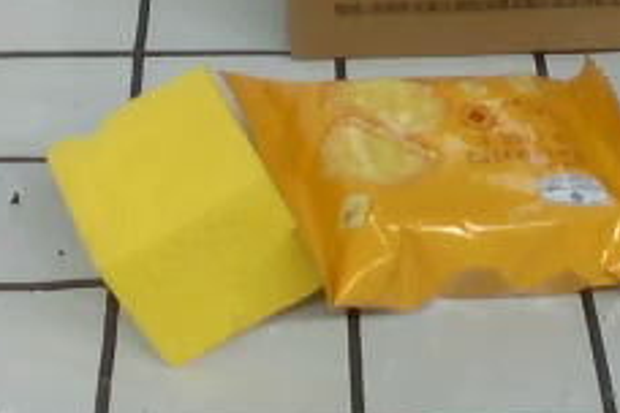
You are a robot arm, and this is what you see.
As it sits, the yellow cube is 3.8 centimetres tall.
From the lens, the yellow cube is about 30.7 centimetres away.
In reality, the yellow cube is 3.6 centimetres wide.
